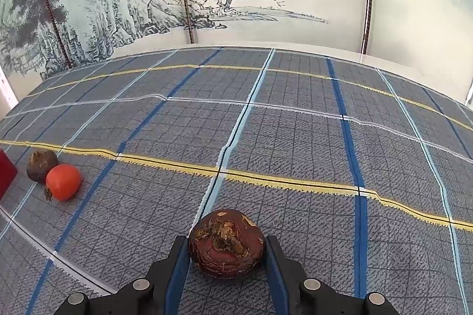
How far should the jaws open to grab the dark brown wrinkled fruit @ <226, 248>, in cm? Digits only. 4
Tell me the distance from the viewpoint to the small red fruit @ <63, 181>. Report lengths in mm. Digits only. 153
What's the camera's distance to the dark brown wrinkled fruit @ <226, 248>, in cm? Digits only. 11
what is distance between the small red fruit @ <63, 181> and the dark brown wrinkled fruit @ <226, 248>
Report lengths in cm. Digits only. 15
